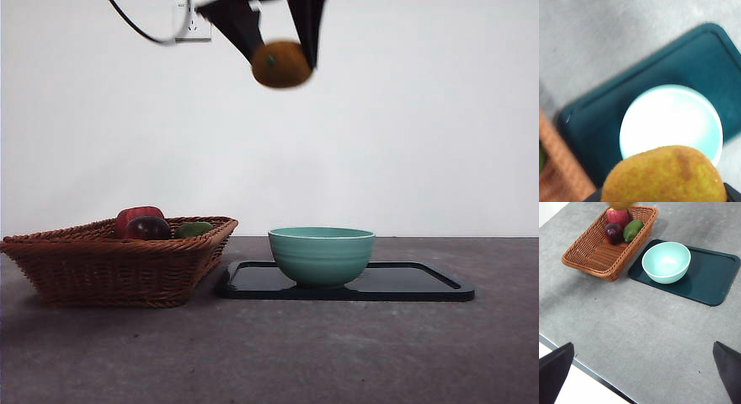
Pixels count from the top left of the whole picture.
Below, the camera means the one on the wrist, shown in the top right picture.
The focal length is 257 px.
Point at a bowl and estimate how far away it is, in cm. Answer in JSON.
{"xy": [670, 123], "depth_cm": 34.8}
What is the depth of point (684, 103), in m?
0.326
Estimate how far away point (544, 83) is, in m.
0.352
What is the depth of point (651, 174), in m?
0.098
